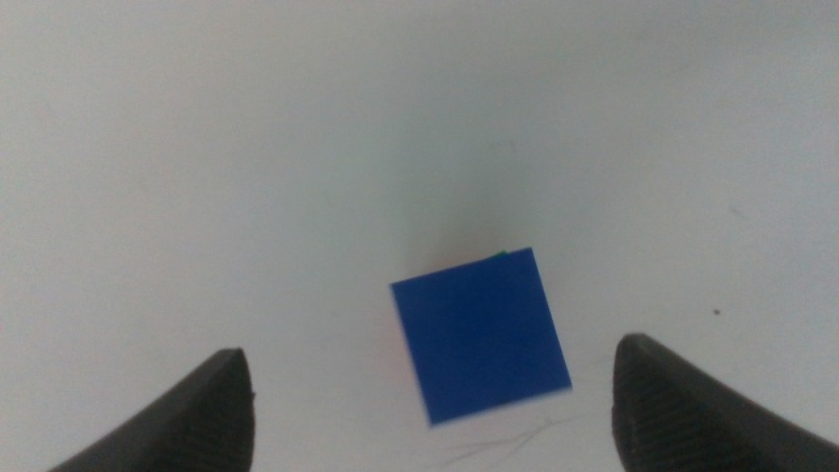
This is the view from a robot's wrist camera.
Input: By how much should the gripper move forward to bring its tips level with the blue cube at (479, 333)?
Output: 81 millimeters
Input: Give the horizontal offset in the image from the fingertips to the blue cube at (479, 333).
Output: right 16 millimeters
